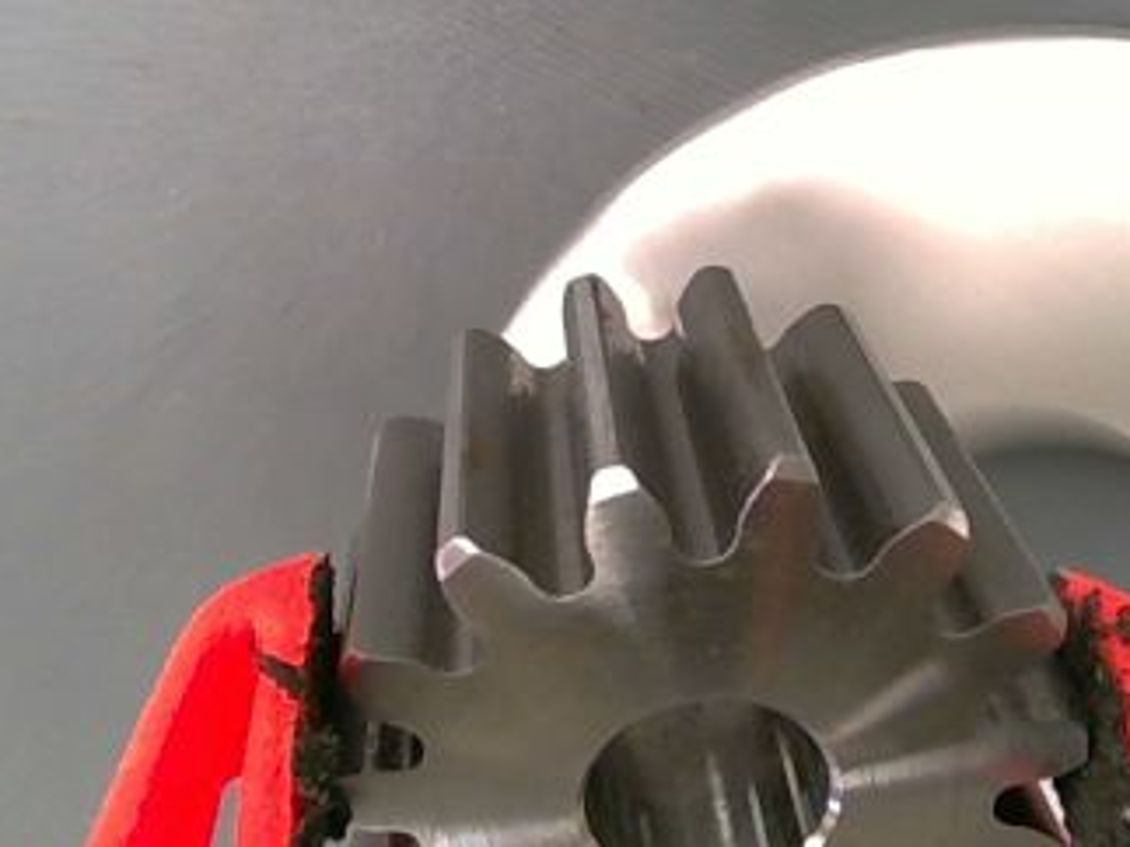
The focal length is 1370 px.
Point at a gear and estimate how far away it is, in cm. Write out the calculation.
Location: (704, 621)
Opposite edges: (348, 665), (1040, 665)
Apparent span = 1040 − 348 = 692 px
True span ≈ 4.1 cm
Distance from the camera = focal length × true span ÷ apparent span = 1370 × 4.1 ÷ 692 = 8.1 cm
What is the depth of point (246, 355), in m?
0.17
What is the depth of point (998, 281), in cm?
15.9
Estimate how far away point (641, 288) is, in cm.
16.2
